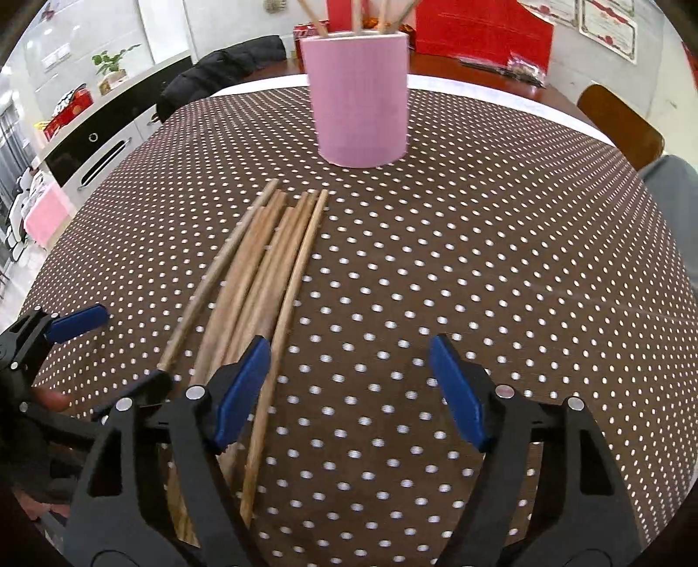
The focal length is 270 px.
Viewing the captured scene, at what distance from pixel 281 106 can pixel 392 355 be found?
13.87 inches

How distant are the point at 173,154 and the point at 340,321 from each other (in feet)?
1.066

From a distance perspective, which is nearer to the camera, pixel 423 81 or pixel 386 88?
pixel 386 88

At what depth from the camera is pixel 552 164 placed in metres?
0.205

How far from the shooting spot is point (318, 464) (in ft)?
0.308

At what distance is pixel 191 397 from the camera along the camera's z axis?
0.216 ft

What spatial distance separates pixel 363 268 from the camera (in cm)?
15.2

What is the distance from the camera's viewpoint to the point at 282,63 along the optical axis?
1.887 feet

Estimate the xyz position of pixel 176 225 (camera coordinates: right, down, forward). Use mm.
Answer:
(-149, -37, 193)

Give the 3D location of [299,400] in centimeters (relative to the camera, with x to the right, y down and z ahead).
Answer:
(-2.4, 6.1, 11.2)

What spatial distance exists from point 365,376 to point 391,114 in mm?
179

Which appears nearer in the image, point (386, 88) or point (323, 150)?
point (386, 88)

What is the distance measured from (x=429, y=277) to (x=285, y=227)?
98 millimetres

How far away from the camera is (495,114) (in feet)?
0.911

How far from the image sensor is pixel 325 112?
178mm

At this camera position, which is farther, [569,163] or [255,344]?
[569,163]

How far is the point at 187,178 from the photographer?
232mm
